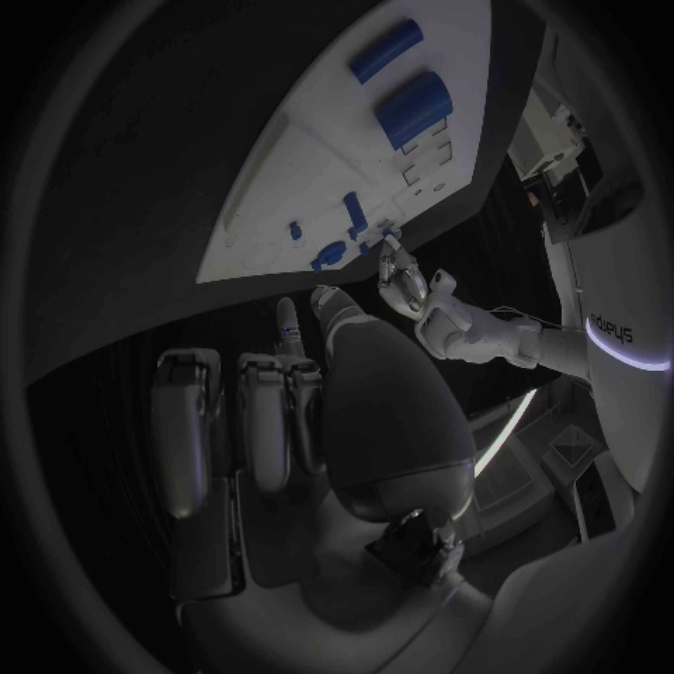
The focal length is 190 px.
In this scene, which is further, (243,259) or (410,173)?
(243,259)

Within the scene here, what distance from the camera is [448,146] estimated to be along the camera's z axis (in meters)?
0.15

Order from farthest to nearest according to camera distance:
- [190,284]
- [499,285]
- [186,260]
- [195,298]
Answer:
[499,285]
[195,298]
[190,284]
[186,260]

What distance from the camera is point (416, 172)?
0.610ft

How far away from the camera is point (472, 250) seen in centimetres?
108.5

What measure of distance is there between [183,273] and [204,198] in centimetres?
11.1

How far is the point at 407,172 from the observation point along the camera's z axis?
18.1 centimetres

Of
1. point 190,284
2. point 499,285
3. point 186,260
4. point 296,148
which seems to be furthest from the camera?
point 499,285

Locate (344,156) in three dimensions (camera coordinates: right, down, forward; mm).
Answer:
(12, -144, 156)

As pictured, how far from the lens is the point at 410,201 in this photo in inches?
11.28

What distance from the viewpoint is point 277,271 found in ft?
1.13

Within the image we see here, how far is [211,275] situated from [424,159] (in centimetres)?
30.9

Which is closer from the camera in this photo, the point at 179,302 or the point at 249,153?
the point at 249,153

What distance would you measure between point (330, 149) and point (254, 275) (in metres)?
0.24

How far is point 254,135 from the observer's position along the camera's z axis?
10.7cm

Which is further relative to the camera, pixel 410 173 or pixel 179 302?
pixel 179 302

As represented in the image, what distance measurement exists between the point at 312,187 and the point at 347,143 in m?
0.05

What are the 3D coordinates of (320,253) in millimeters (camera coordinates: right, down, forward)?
(-23, -131, 355)

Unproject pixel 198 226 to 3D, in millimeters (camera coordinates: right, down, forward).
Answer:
(-140, -92, 155)

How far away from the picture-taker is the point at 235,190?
136mm

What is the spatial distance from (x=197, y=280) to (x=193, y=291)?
38 millimetres

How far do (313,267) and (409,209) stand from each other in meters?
0.22

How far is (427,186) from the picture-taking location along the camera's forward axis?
0.826ft
